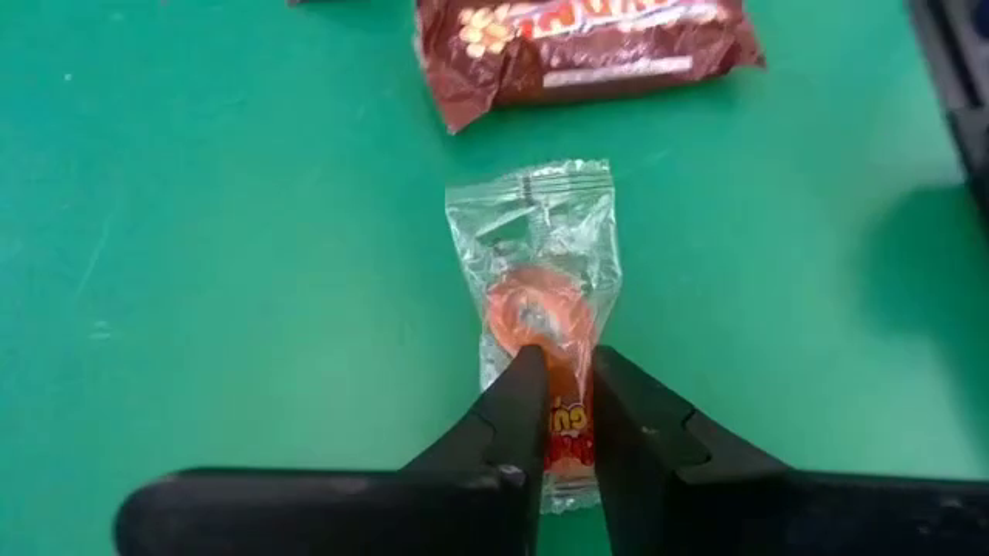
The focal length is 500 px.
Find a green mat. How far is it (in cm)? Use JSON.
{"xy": [203, 232], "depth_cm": 12.9}
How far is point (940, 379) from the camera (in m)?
0.117
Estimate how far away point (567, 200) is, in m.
0.124
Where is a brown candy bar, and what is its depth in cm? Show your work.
Position in the image: (580, 48)
Opposite edges: (421, 67), (736, 67)
Span in pixels = 736 - 421 = 315 px
Real span ~ 8.9 cm
Distance from the camera = focal length * real span / span in pixels = 500 * 8.9 / 315 = 14.1 cm
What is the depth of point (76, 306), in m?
0.120
